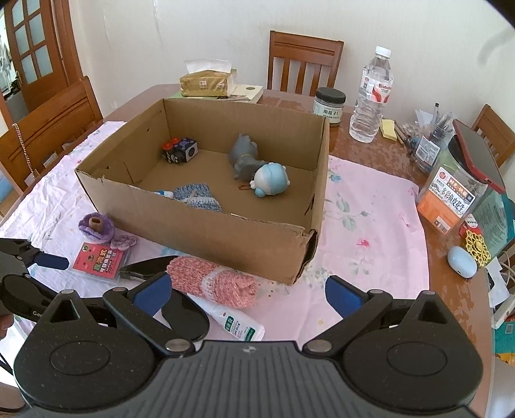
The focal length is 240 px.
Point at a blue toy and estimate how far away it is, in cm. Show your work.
Position in the image: (270, 179)
Opposite edges: (250, 186), (286, 173)
Size in pixels = sqrt((286 - 250)^2 + (186 - 173)^2) = 38 px
Actual size ≈ 5.4 cm
Distance = focal length * actual size / size in pixels = 240 * 5.4 / 38 = 34.1 cm
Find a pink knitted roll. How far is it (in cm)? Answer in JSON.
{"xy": [204, 279], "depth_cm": 20.8}
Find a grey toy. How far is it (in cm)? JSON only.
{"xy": [244, 153], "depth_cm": 35.5}
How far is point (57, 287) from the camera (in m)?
0.245
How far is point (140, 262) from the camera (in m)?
0.267
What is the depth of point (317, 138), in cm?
33.8
